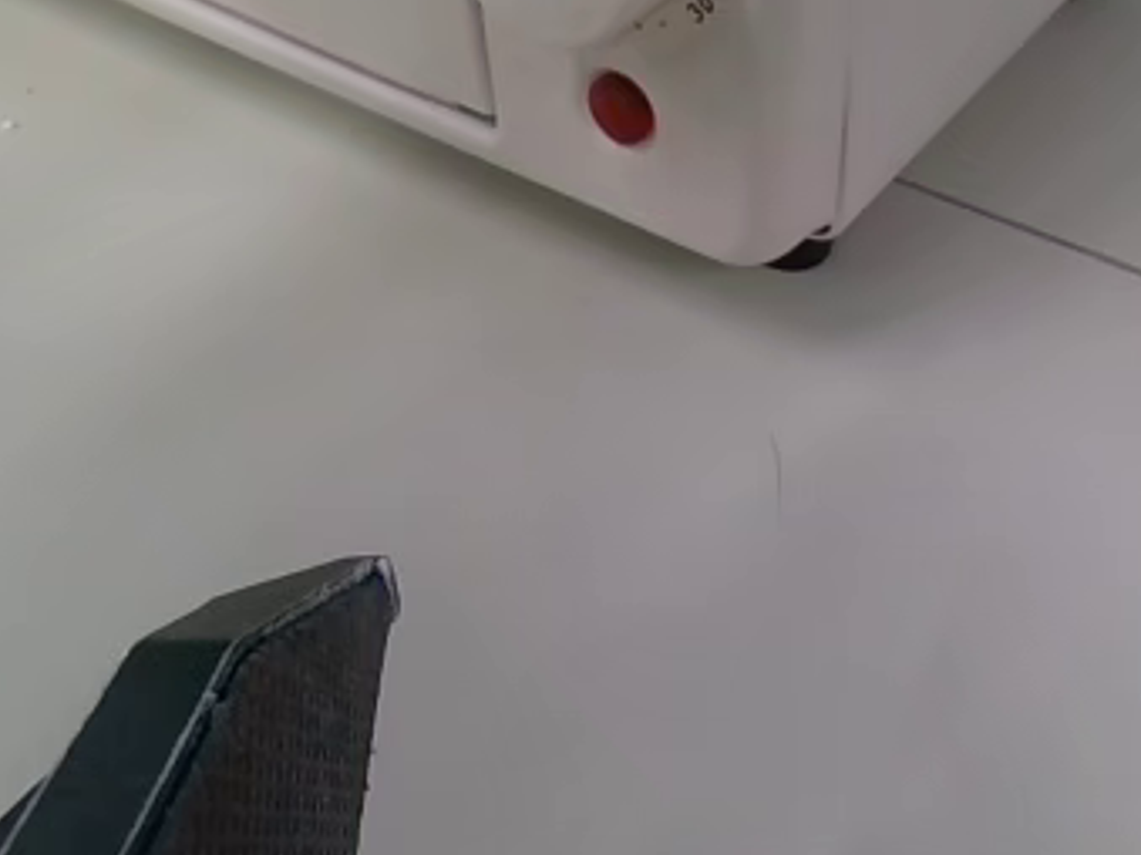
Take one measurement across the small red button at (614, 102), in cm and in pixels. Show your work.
Physical span: about 1.3 cm
Edges: (592, 80), (651, 140)
Span in the image = sqrt((651 - 592)^2 + (140 - 80)^2) = 84 px
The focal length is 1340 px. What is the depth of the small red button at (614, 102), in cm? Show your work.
Distance from the camera = focal length * physical span / span in the image = 1340 * 1.3 / 84 = 20.7 cm
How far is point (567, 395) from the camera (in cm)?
23.1
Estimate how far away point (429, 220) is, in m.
0.262
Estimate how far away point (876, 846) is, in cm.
17.2
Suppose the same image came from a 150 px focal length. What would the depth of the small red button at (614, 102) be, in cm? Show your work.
Distance from the camera = focal length * physical span / span in the image = 150 * 1.3 / 84 = 2.3 cm
